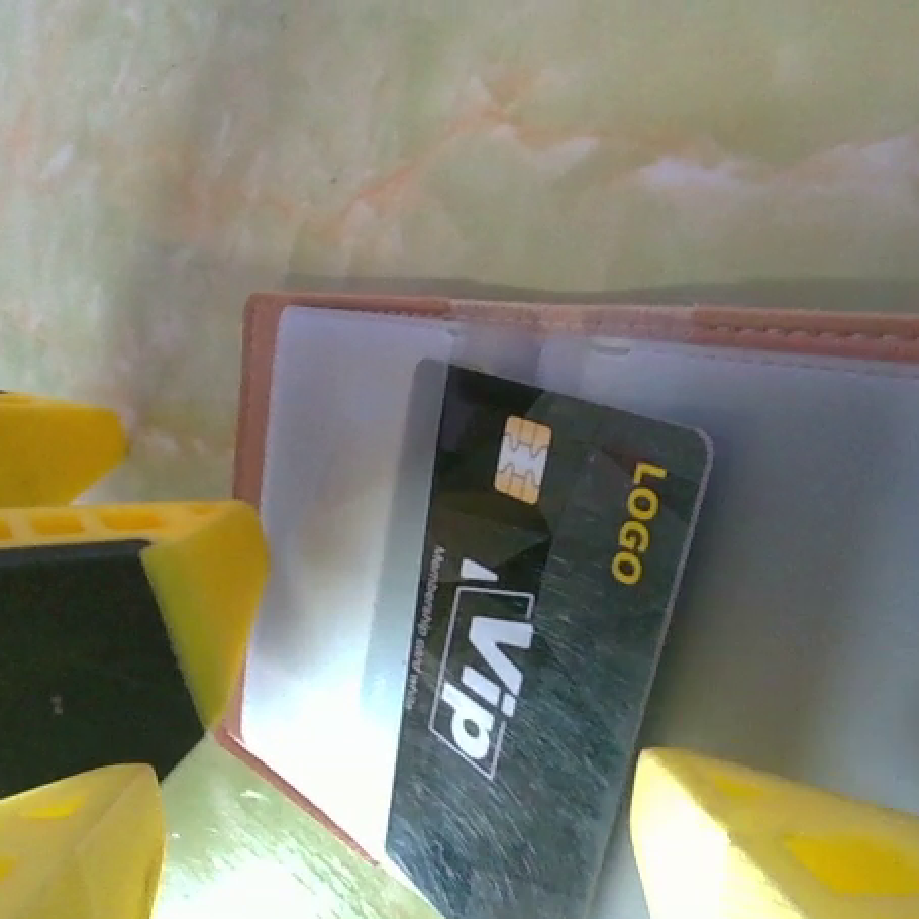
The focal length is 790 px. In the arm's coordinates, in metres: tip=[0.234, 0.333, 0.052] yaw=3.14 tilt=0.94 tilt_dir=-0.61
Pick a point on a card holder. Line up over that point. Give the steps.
Card holder: pixel (841, 655)
Where the gripper would land: (549, 743)
Error right in the picture ≈ 0.037 m
Error up in the picture ≈ 0.015 m
Picture right, in the arm's axes = (cos(yaw), sin(yaw)) = (cos(3.14), sin(3.14)) = (-1.000, 0.002)
Picture up, in the arm's axes = (-sin(yaw), cos(yaw)) = (-0.002, -1.000)
Move = error right · picture right + error up · picture up = 0.037 · (-1.000, 0.002) + 0.015 · (-0.002, -1.000) = (-0.037, -0.015) m
Goal = tip + move = (0.234, 0.333) + (-0.037, -0.015) = (0.197, 0.318) m
Distance to move = √((-0.037)² + (-0.015)²) = 0.040 m
Lined up already (within 0.02 m)? 0.040 ≥ 0.02, so no
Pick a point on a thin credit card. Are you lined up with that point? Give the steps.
Thin credit card: pixel (562, 495)
Where the gripper would land: (549, 743)
Error right in the picture ≈ 0.004 m
Error up in the picture ≈ 0.035 m
Picture right, in the arm's axes = (cos(yaw), sin(yaw)) = (cos(3.14), sin(3.14)) = (-1.000, 0.002)
Picture up, in the arm's axes = (-sin(yaw), cos(yaw)) = (-0.002, -1.000)
Move = error right · picture right + error up · picture up = 0.004 · (-1.000, 0.002) + 0.035 · (-0.002, -1.000) = (-0.004, -0.035) m
Goal = tip + move = (0.234, 0.333) + (-0.004, -0.035) = (0.230, 0.298) m
Distance to move = √((-0.004)² + (-0.035)²) = 0.035 m
Lined up (within 0.02 m)? 0.035 ≥ 0.02, so no
